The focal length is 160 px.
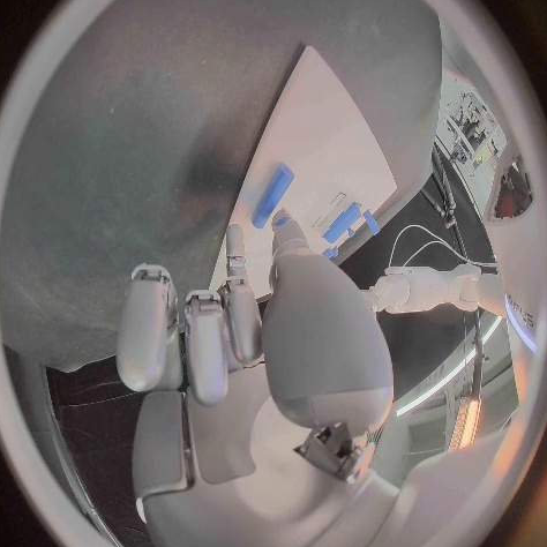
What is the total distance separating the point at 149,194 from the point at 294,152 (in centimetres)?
10.9

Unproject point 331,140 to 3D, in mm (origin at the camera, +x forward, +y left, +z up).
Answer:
(113, -53, 95)

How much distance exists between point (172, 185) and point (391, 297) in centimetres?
50.3

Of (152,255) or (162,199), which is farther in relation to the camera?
(152,255)

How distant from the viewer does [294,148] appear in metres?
0.106

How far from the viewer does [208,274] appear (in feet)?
0.628

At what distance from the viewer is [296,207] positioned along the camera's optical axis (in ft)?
0.559

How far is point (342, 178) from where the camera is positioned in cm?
16.6

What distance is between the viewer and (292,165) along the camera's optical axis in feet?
0.392

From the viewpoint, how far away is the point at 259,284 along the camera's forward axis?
1.069 ft

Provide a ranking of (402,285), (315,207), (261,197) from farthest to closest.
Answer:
(402,285) > (315,207) > (261,197)

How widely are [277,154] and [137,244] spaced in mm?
124

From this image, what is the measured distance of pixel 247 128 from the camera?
0.080 m

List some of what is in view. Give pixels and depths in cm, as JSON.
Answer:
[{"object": "bar", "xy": [272, 194], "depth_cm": 12.2}]

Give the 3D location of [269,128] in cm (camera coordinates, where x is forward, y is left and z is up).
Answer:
(8.4, 0.2, 7.6)

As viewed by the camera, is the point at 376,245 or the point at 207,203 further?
the point at 376,245

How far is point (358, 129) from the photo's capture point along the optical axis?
11.3cm

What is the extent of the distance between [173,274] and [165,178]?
0.327ft
